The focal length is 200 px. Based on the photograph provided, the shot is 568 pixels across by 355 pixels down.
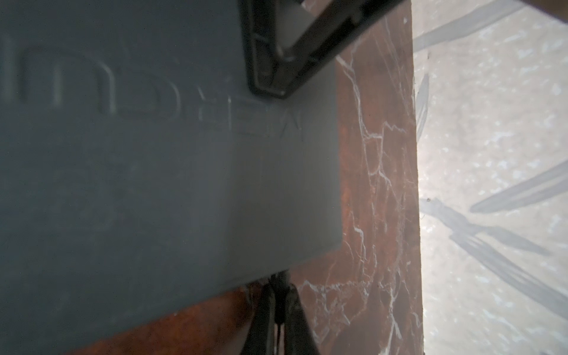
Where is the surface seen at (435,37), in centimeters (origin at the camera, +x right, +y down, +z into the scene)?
(20.7, -17.2, 26.0)

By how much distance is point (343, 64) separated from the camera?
0.491 feet

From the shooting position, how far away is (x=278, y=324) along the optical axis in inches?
3.27

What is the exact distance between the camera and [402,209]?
20.7 cm

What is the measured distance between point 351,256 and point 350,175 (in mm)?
56

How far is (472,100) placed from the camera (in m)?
0.23

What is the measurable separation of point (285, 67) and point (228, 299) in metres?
0.09

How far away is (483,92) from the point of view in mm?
227

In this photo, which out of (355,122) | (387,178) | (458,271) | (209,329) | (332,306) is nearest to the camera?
(209,329)

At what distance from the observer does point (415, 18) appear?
0.905 feet

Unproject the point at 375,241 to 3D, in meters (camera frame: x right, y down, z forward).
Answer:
(0.084, 0.050, 0.171)

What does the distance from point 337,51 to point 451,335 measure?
34.4 centimetres

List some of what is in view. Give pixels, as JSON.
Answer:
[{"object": "plug", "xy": [280, 275]}]

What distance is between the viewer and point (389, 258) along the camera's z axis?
0.609 feet

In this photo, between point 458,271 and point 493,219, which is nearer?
point 493,219

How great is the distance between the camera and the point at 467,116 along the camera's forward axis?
236 millimetres

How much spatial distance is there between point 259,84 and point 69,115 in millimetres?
47

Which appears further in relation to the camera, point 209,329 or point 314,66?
point 209,329
